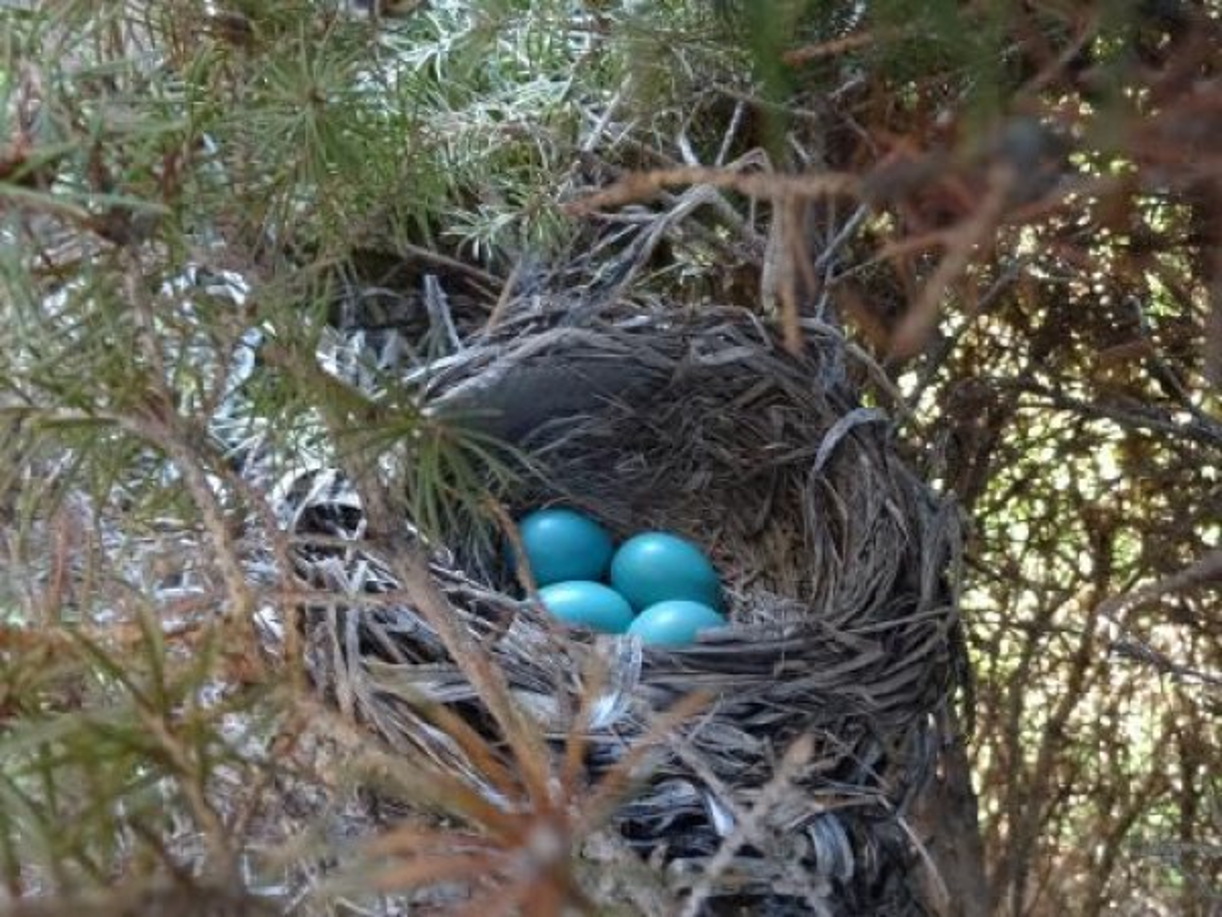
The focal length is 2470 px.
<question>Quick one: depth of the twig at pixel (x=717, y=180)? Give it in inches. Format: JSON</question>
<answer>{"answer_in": 18.4}</answer>
